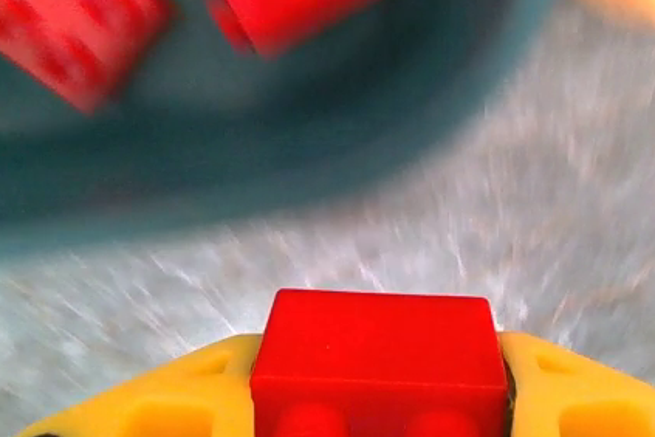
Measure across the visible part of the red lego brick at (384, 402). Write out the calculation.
Physical span ≈ 2.9 cm
Endpoints: (254, 402), (508, 402)
Apparent span = 508 - 254 = 254 px
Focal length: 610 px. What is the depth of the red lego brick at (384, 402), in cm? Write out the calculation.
Distance = focal length × physical span / apparent span = 610 × 2.9 / 254 = 7.0 cm
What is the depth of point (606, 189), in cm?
17.6
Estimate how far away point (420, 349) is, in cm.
7.4
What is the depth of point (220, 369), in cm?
7.9
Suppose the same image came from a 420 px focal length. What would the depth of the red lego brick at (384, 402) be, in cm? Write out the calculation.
Distance = focal length × physical span / apparent span = 420 × 2.9 / 254 = 4.8 cm
